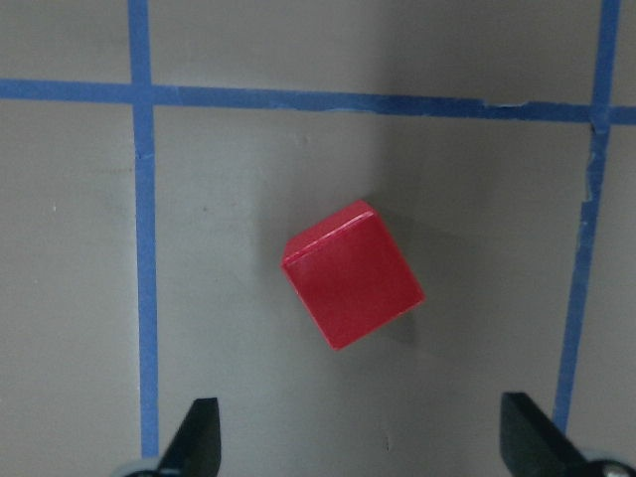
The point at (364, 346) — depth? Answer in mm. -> 261 millimetres
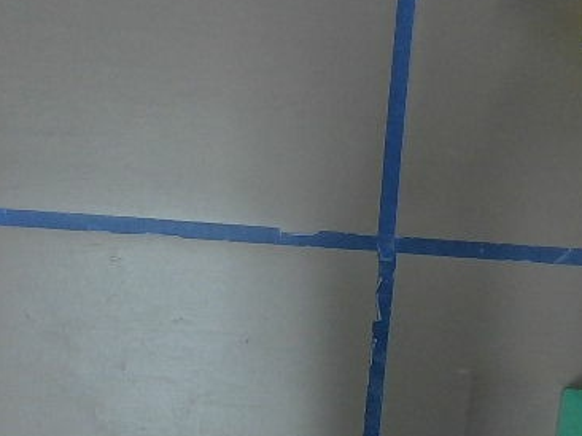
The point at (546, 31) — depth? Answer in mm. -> 412 millimetres
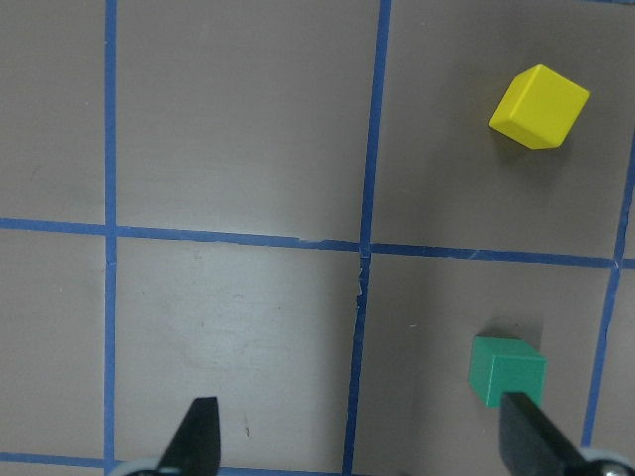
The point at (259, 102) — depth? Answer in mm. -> 415 millimetres
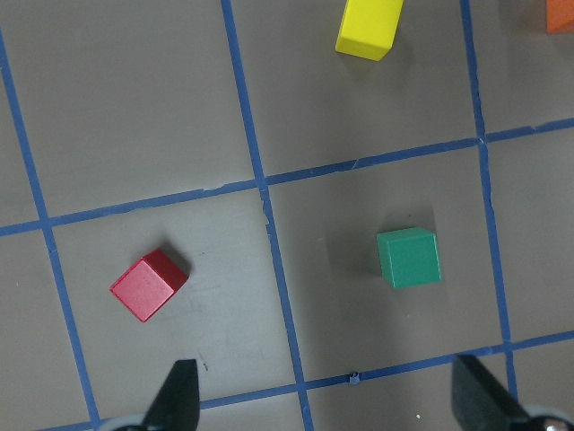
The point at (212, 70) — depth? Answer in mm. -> 436 millimetres
